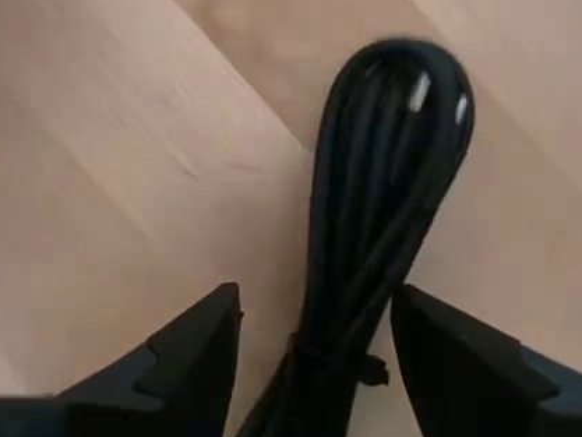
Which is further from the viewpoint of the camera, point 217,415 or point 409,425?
point 409,425

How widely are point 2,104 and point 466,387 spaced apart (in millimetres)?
119

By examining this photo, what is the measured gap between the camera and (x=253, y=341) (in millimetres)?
114

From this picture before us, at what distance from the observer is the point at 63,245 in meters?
0.11

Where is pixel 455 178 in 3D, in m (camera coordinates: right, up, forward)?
(0.042, 0.010, 0.118)

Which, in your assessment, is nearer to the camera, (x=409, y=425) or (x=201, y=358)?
(x=201, y=358)

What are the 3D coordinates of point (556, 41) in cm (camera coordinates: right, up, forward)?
(6.9, 4.7, 12.1)

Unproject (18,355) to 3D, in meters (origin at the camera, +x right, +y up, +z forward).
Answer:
(-0.066, -0.033, 0.106)

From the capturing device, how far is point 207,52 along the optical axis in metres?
0.11

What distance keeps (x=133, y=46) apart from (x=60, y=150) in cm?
3.1

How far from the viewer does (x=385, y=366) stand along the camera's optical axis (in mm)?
114

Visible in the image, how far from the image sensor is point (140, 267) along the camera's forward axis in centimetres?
10.9

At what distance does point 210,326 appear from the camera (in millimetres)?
79

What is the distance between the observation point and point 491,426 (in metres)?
0.07

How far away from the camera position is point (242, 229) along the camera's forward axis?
0.11 metres

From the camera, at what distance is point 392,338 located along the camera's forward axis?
4.20 inches

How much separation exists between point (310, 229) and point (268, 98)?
3.5cm

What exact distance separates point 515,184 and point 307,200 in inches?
2.13

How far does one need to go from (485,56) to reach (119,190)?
0.10 metres

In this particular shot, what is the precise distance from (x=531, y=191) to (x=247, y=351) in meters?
0.08

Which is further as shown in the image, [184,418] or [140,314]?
[140,314]
